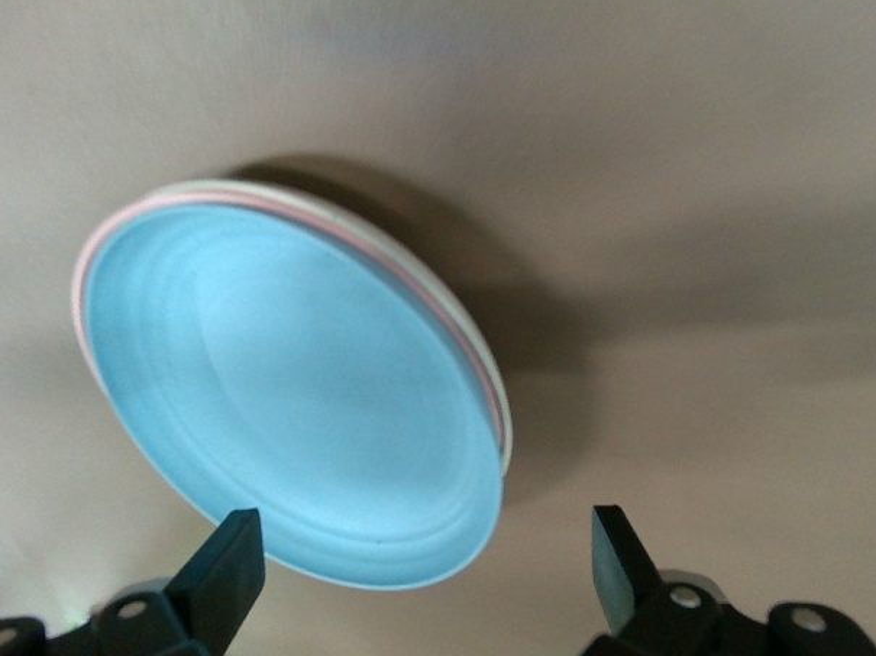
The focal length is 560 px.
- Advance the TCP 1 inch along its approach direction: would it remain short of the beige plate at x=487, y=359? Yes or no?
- Yes.
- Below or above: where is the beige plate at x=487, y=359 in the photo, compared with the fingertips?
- Above.
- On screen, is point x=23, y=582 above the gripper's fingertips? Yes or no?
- No.
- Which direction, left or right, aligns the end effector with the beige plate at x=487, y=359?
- Right.
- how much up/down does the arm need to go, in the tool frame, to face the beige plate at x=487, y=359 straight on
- 1.5 inches up.
